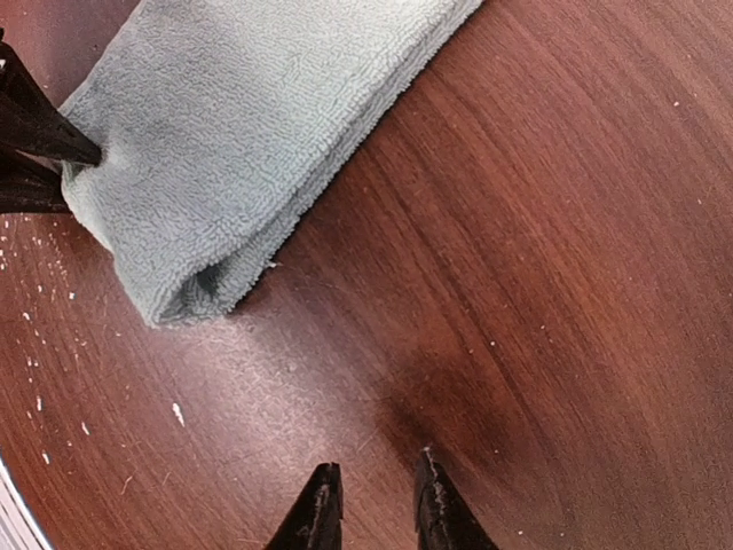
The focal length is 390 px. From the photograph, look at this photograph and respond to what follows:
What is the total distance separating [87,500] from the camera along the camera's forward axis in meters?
0.139

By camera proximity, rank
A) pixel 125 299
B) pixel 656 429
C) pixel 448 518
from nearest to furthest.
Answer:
pixel 448 518
pixel 656 429
pixel 125 299

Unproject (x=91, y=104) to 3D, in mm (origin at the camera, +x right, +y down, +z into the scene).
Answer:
(-122, -73, 127)

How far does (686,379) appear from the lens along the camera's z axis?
0.337 ft

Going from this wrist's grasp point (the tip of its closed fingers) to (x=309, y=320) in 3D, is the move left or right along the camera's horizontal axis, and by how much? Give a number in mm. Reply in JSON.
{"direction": "left", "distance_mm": 22}

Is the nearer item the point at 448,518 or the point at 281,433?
the point at 448,518

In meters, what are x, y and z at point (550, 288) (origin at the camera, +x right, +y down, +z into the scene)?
(0.055, 0.005, 0.112)

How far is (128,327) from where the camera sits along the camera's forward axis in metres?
0.134

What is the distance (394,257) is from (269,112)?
61mm

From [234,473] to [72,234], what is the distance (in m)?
0.127

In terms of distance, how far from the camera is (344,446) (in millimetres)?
120

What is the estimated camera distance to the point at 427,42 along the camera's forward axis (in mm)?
106

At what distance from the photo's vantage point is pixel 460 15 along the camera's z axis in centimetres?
10.8

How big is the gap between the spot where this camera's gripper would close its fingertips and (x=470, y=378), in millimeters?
43

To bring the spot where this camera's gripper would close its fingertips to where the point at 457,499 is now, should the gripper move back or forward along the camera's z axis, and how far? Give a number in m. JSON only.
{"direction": "back", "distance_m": 0.021}

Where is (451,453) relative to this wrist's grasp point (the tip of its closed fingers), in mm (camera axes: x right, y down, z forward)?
(24, 4, 23)

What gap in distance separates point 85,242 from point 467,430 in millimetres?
171

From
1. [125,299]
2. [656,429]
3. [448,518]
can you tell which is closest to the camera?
[448,518]

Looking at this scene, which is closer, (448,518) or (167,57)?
(448,518)

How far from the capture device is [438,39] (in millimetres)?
108

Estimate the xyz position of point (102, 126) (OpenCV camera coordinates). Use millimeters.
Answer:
(-112, -60, 126)

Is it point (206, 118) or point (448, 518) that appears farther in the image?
point (206, 118)

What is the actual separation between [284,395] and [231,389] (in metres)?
0.020

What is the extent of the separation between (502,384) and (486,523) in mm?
52

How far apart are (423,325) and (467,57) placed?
0.092 m

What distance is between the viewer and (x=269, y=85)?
0.114 metres

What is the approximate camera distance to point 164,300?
3.94 inches
